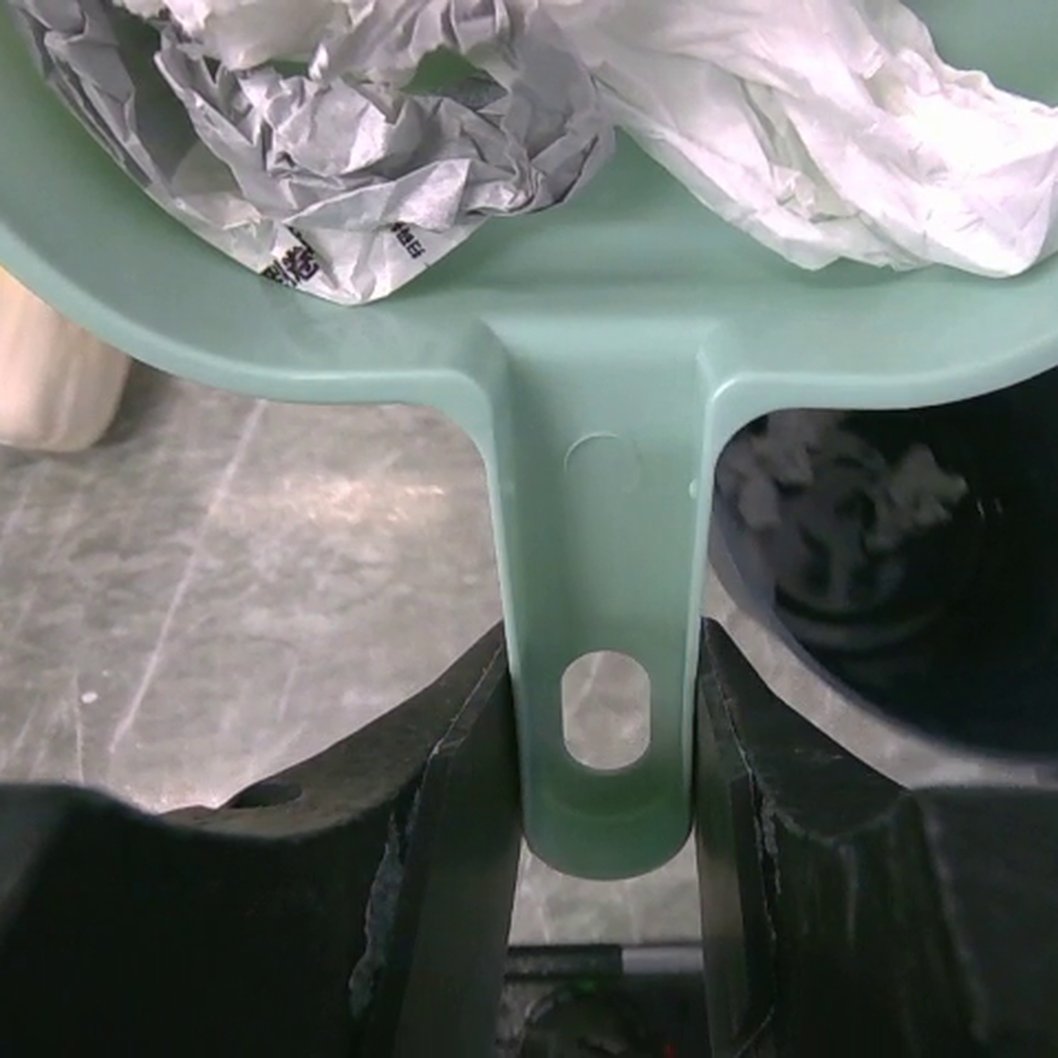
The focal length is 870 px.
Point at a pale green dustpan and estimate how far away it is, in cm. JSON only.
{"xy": [605, 336], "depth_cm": 10.4}
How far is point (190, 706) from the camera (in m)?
0.47
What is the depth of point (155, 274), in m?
0.10
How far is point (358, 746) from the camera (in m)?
0.09
